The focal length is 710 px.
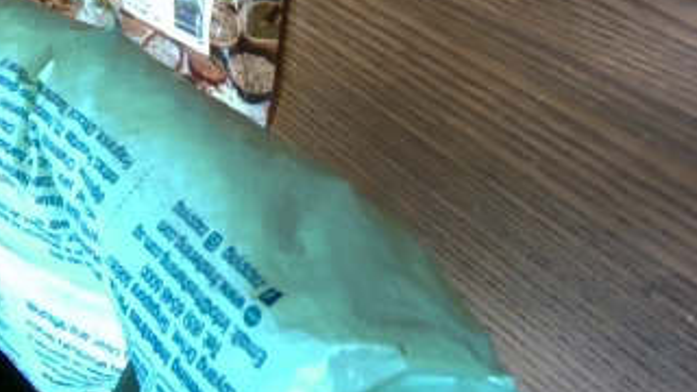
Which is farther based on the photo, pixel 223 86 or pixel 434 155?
pixel 223 86

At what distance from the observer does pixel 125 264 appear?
0.262ft

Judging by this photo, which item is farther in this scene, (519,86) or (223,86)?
(223,86)

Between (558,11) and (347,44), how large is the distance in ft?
0.231

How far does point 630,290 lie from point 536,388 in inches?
1.58

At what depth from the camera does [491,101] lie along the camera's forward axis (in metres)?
0.213

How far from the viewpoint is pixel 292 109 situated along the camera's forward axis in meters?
0.257

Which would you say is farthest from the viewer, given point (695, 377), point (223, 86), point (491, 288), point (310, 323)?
point (223, 86)

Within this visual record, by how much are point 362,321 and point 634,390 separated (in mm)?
151

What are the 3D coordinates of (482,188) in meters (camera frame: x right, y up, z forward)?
(0.039, 0.003, 0.218)

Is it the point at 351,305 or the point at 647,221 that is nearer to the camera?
the point at 351,305

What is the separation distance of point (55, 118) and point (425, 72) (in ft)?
0.489

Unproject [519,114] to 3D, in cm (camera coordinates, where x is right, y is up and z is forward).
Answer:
(4.7, 2.4, 20.9)

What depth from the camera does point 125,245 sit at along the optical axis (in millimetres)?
81

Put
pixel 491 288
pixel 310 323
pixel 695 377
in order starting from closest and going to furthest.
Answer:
pixel 310 323 < pixel 695 377 < pixel 491 288

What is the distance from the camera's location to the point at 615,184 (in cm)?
19.6

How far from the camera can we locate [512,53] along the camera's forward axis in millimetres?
207

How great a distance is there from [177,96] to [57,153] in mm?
18

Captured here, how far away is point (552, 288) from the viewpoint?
0.689 feet

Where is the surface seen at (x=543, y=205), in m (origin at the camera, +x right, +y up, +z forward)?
(0.053, -0.002, 0.208)

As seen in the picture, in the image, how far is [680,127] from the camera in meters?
0.186

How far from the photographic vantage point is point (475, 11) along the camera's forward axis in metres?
0.212
